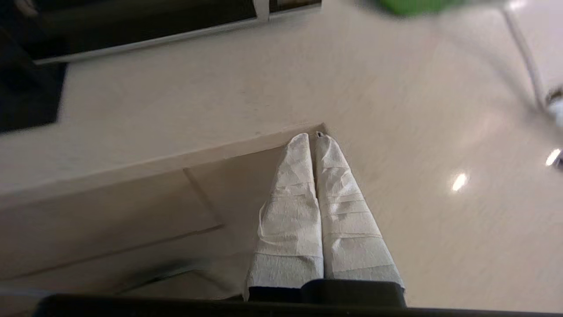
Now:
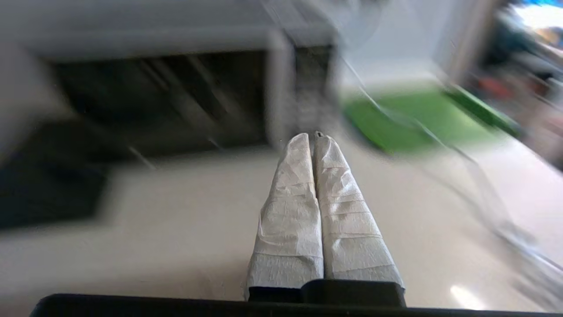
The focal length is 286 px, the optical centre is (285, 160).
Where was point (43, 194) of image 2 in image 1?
out of view
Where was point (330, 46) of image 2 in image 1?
out of view
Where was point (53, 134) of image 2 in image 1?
out of view
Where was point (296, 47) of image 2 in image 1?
out of view
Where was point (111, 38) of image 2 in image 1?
out of view
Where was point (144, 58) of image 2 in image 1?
out of view
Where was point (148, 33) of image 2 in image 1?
out of view
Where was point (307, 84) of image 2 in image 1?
out of view
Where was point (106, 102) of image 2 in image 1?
out of view
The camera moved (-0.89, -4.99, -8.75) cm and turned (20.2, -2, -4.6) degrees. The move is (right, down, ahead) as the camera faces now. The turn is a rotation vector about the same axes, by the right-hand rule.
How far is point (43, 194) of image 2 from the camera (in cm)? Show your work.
Same point in image 1: out of view, so can't triangulate
Depth by eye ≈ 56.0 cm
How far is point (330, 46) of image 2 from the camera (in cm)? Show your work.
Same point in image 1: out of view, so can't triangulate
Depth by eye ≈ 48.8 cm
